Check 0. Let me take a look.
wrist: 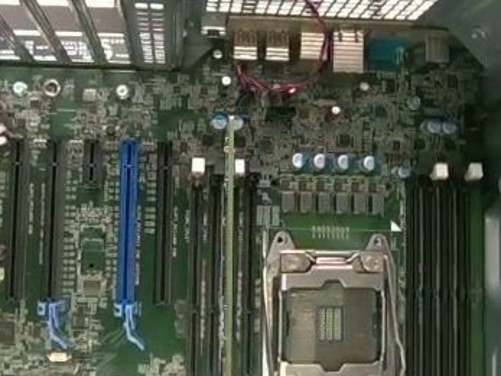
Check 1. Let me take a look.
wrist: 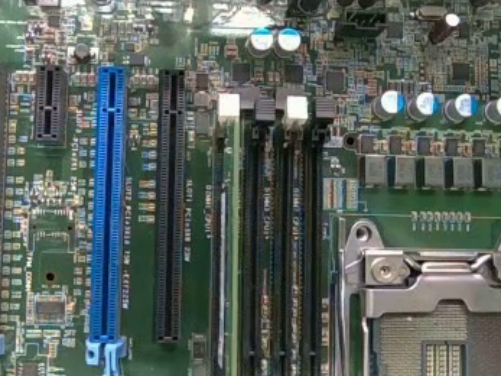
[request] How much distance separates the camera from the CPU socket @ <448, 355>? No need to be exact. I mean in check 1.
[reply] 0.20 m
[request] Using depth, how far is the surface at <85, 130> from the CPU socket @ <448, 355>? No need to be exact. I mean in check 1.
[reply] 0.15 m
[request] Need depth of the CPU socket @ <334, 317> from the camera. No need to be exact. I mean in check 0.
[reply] 0.32 m
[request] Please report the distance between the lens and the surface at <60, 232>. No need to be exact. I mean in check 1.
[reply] 0.19 m
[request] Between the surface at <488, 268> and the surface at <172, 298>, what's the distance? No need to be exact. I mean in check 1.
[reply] 0.11 m
